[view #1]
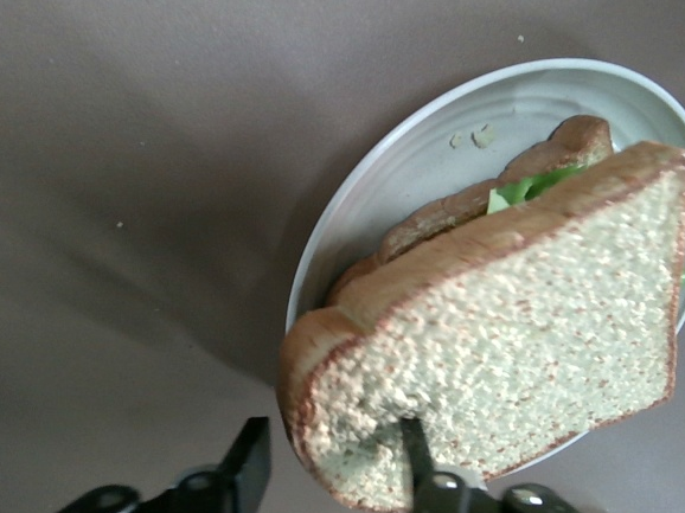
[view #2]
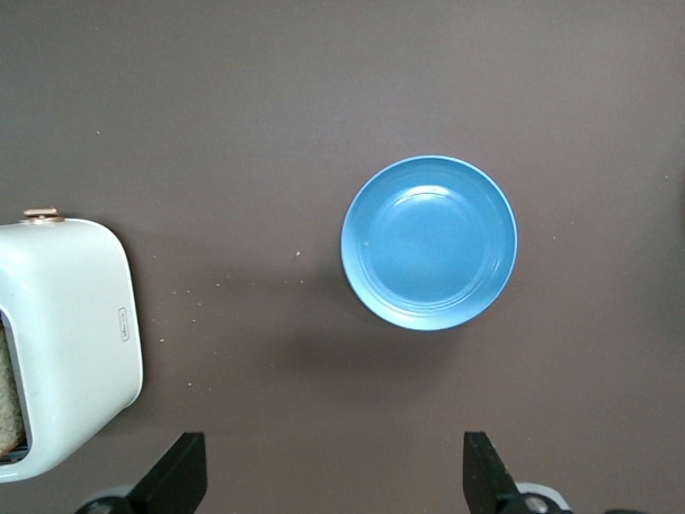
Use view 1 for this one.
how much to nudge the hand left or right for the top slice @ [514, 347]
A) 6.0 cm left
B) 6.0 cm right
B
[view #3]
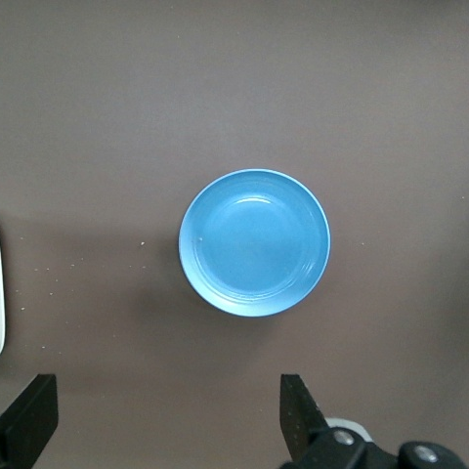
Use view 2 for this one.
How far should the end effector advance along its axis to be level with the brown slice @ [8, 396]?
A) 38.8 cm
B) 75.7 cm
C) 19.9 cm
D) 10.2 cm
C
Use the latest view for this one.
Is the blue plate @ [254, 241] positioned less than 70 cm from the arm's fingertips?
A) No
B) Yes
B
